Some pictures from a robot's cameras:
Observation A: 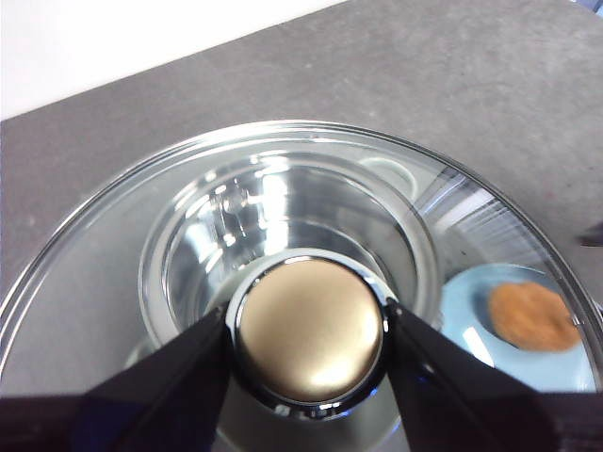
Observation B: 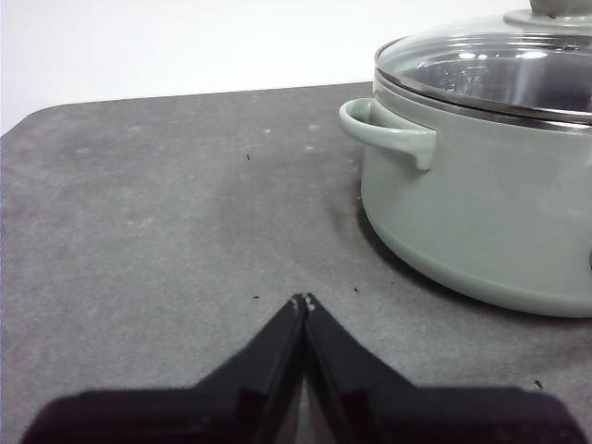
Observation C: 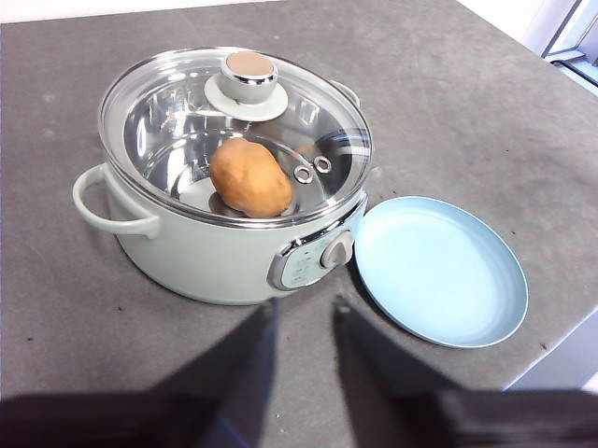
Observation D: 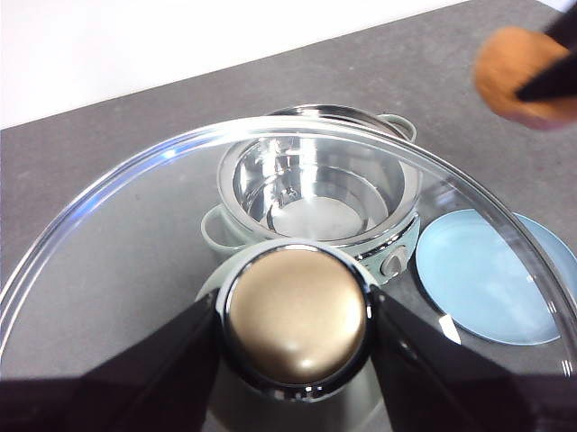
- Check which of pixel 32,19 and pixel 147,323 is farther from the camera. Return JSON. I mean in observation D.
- {"estimate": "pixel 32,19"}
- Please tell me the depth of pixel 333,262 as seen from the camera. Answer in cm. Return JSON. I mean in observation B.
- {"estimate_cm": 33.2}
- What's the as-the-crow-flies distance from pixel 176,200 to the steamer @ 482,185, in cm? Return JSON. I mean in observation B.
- {"estimate_cm": 29.8}
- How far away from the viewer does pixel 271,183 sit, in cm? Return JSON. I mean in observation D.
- {"estimate_cm": 54.0}
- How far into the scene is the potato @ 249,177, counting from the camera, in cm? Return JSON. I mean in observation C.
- {"estimate_cm": 39.0}
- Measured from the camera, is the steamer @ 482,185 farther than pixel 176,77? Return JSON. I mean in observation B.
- {"estimate": false}
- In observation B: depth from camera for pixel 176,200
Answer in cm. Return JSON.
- {"estimate_cm": 42.4}
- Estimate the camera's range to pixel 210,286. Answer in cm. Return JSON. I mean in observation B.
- {"estimate_cm": 31.3}
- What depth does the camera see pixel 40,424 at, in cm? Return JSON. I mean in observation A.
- {"estimate_cm": 5.3}
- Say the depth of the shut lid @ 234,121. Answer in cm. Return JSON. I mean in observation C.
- {"estimate_cm": 35.8}
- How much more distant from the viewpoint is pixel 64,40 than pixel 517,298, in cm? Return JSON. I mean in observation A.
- {"estimate_cm": 17.8}
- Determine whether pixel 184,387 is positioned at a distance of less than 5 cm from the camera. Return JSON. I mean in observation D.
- {"estimate": false}
